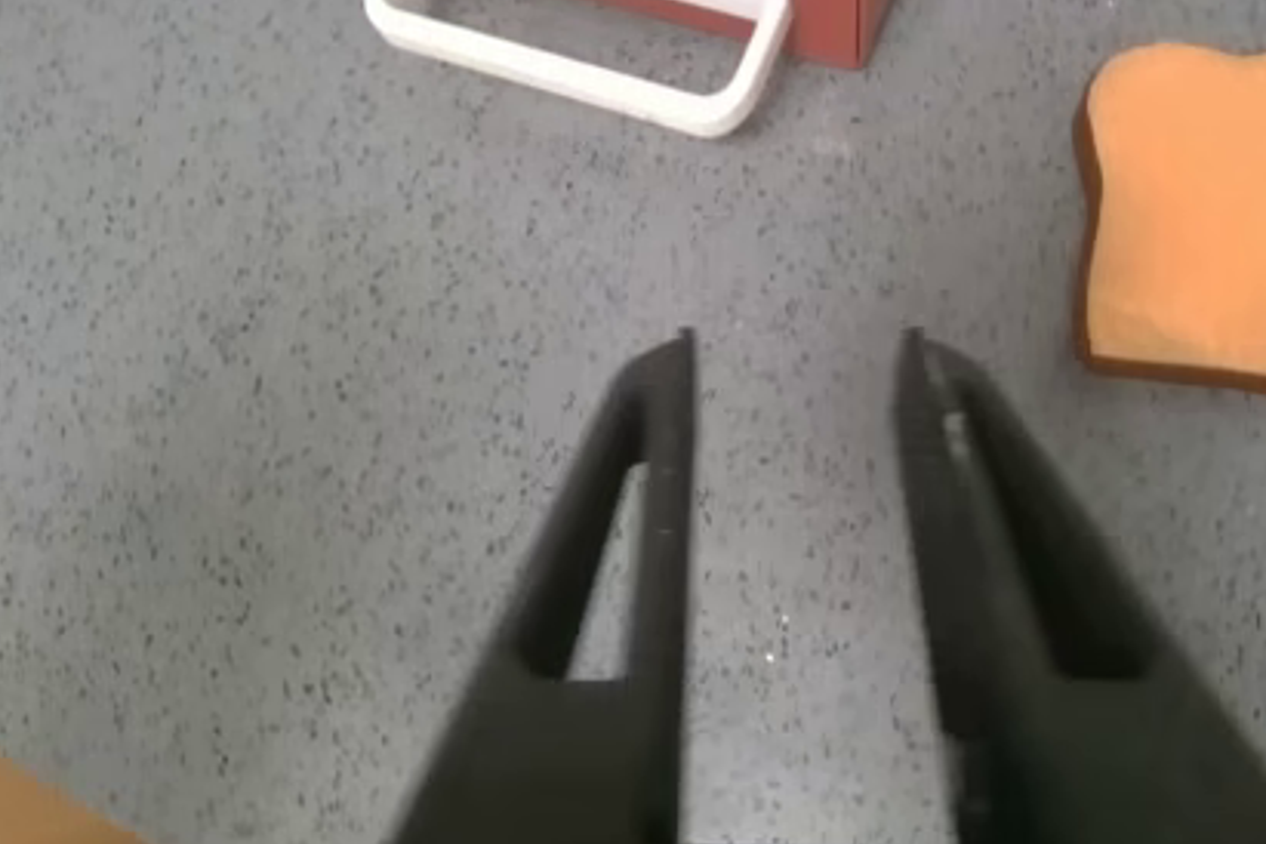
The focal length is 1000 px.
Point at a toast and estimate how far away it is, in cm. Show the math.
Position in the image: (1230, 214)
Endpoints: (1229, 385), (1237, 52)
Apparent size = √((1237 - 1229)² + (385 - 52)²) = 333 px
True size ≈ 11.2 cm
Distance from the camera = focal length · true size / apparent size = 1000 · 11.2 / 333 = 33.6 cm
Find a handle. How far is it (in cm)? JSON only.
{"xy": [574, 1], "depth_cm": 39.4}
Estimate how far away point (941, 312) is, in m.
0.348
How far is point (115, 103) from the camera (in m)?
0.413
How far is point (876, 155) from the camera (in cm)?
36.3
